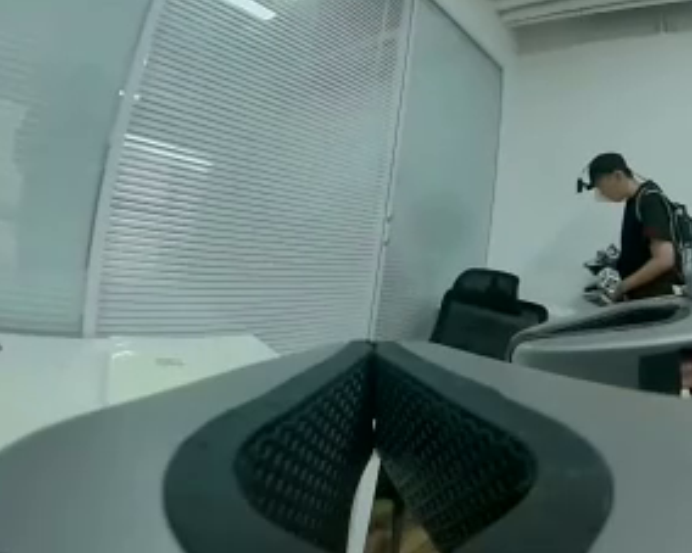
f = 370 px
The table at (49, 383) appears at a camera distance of 2 feet.
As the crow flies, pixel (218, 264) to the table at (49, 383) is 2 feet.
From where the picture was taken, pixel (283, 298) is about 4 feet away.
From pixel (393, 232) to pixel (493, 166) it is 3 feet.
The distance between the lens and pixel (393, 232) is 5 feet.
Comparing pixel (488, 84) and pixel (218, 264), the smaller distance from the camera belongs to pixel (218, 264).
